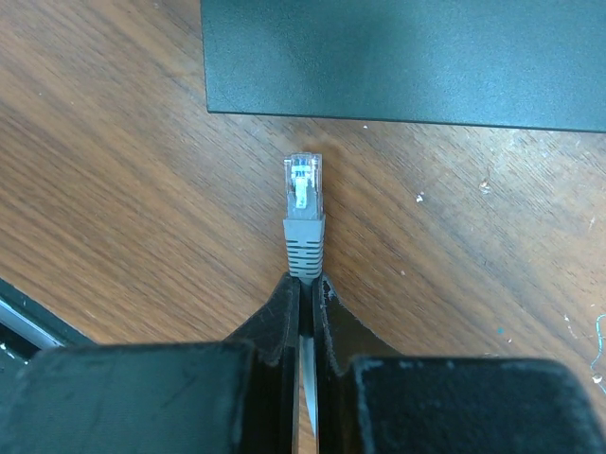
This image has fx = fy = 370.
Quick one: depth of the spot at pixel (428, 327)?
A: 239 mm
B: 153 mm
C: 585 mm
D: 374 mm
B
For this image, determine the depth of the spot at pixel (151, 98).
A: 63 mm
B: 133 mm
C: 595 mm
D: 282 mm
B
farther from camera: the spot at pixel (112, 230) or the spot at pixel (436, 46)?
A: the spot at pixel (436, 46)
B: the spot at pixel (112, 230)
B
